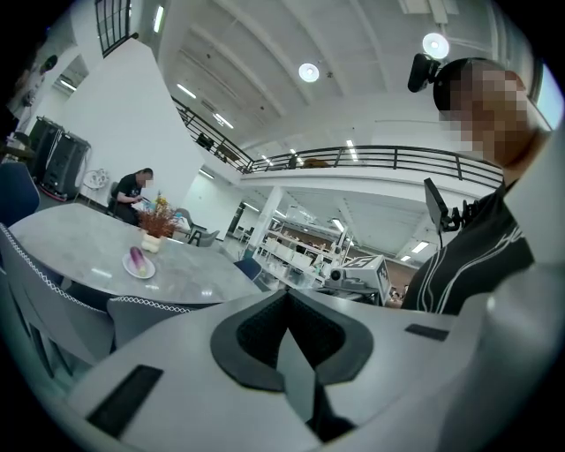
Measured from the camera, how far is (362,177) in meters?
2.444

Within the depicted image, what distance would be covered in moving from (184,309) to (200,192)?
5.865 m

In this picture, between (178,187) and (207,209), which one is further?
(207,209)

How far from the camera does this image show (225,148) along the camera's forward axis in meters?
4.555

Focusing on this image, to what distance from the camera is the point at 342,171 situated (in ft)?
8.917

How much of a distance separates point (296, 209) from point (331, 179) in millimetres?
1086

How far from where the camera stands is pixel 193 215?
194.85 inches

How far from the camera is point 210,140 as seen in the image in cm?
411.4

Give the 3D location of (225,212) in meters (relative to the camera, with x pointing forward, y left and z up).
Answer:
(5.991, 2.779, 0.598)

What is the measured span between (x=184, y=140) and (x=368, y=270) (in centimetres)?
394.6

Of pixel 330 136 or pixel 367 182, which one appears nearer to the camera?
pixel 367 182

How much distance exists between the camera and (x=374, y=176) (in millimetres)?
2288

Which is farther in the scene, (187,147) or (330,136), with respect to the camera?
(330,136)

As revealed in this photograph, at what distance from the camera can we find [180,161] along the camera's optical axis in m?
2.494

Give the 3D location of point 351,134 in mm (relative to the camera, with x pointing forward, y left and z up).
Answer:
(4690, -2850, 3840)

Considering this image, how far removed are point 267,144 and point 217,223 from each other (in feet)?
15.715

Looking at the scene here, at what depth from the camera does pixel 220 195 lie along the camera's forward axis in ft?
18.456

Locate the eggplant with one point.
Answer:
(136,259)
